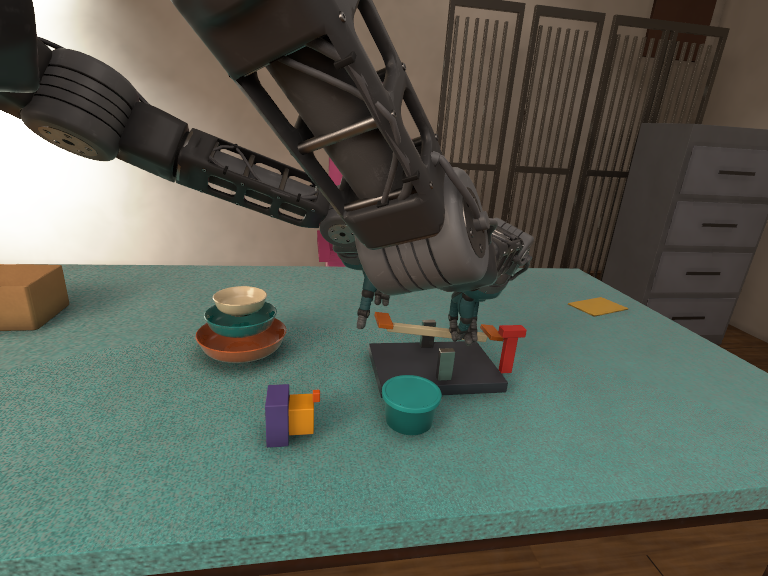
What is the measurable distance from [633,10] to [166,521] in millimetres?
4145

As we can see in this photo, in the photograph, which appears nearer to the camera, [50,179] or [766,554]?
[766,554]

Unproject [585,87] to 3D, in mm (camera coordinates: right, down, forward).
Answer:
(1276, -1270, 2783)

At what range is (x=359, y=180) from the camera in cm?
31.3

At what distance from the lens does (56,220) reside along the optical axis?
3102 millimetres

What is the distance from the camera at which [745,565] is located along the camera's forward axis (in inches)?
55.27

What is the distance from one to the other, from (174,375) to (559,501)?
0.728m

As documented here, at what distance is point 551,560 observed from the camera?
137.7 cm

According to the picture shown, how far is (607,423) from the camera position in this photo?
0.820m

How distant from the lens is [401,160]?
11.14 inches

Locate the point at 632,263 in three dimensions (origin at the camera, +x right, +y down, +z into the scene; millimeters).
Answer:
(1583, -156, 2800)

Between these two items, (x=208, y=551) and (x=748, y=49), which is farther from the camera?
(x=748, y=49)

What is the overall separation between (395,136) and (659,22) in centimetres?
334.3

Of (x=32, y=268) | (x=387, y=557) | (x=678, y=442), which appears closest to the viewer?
(x=387, y=557)

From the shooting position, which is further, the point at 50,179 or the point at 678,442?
the point at 50,179

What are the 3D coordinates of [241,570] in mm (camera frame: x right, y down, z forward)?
(-194, 385, 599)

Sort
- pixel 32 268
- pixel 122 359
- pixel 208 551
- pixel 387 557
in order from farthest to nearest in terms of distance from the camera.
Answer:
pixel 32 268 → pixel 122 359 → pixel 387 557 → pixel 208 551

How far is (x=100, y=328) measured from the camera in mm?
1043

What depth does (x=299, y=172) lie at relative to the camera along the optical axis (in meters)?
0.637

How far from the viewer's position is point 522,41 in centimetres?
319.1

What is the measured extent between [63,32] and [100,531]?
3.320m

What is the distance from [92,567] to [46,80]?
569mm

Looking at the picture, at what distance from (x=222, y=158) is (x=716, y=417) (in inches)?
39.60
